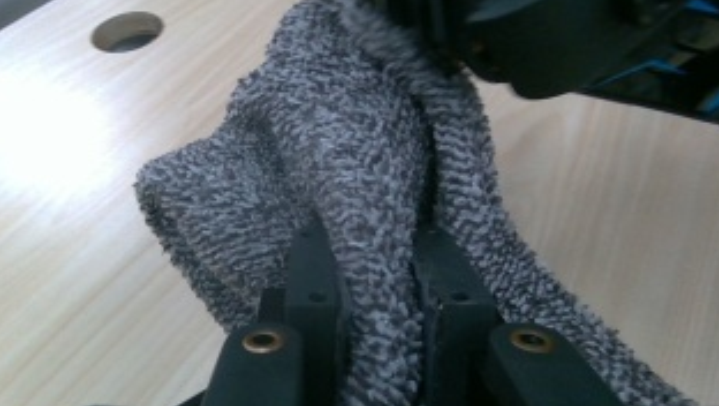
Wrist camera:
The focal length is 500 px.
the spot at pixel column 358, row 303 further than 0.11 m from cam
no
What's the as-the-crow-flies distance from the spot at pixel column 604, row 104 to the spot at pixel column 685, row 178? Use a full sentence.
A string stretched from the spot at pixel column 604, row 104 to the spot at pixel column 685, row 178 would measure 0.059 m.
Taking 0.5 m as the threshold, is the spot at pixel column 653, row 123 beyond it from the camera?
no
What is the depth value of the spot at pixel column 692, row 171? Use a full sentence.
The distance between the lens and the spot at pixel column 692, row 171 is 0.261 m.
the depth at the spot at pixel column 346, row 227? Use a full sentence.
The distance from the camera to the spot at pixel column 346, row 227 is 0.086 m.
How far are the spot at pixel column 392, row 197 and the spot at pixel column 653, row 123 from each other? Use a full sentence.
The spot at pixel column 392, row 197 and the spot at pixel column 653, row 123 are 0.249 m apart.
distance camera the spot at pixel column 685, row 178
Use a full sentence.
The scene depth at the spot at pixel column 685, row 178 is 0.258 m.
